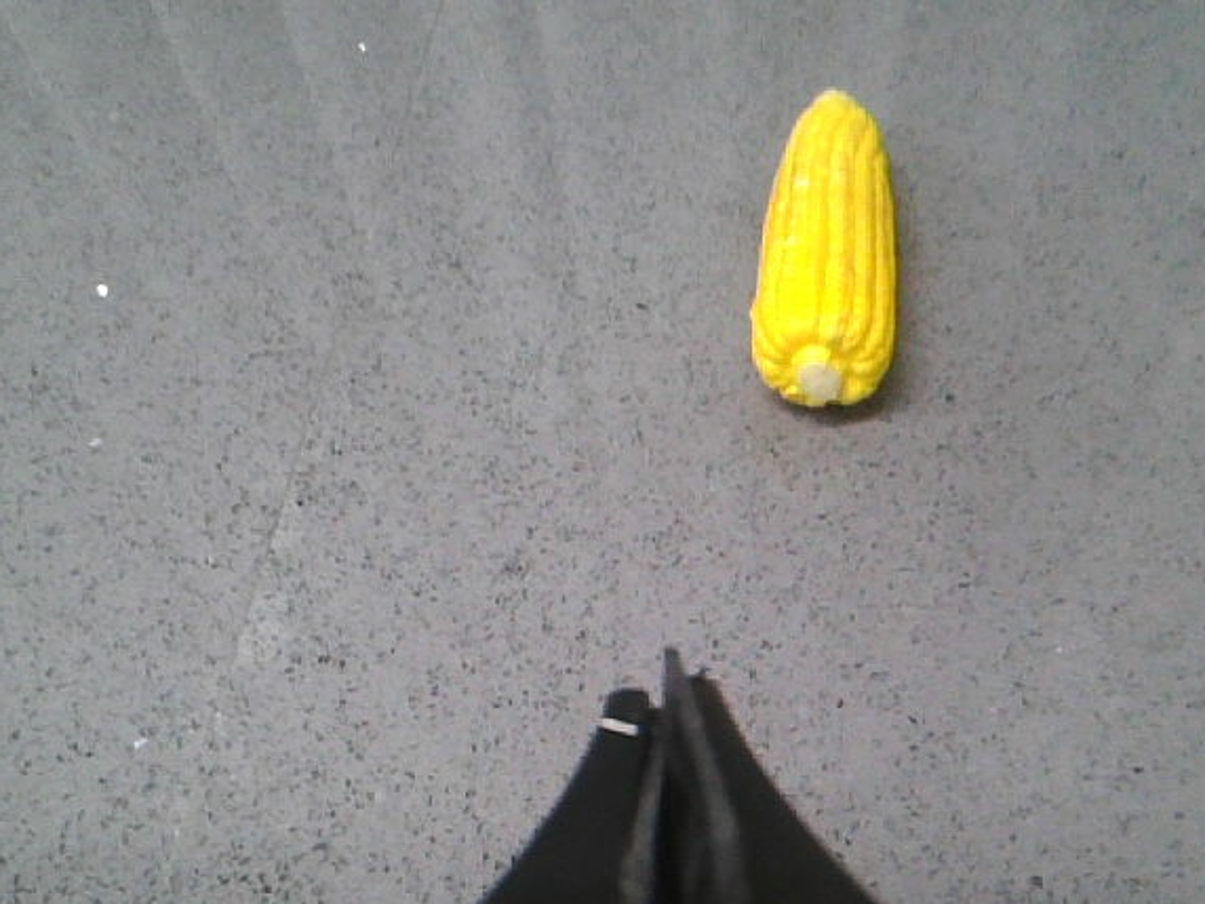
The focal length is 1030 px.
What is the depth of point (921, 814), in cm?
28.2
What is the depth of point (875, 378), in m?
0.358
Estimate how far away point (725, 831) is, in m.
0.083
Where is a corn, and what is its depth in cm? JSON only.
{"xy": [826, 304], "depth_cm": 34.8}
